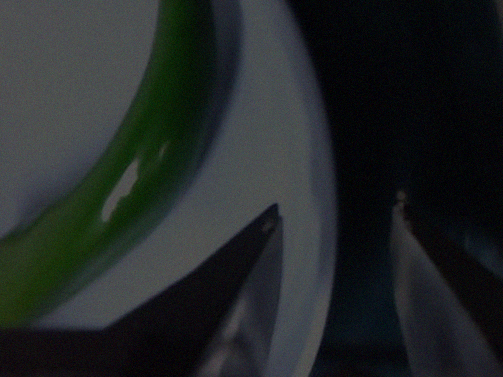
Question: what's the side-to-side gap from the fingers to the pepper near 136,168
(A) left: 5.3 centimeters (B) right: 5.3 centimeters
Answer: A

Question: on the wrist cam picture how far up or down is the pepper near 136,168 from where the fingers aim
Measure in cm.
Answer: up: 0.4 centimeters

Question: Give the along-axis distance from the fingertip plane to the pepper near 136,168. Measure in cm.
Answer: 2.9 centimeters

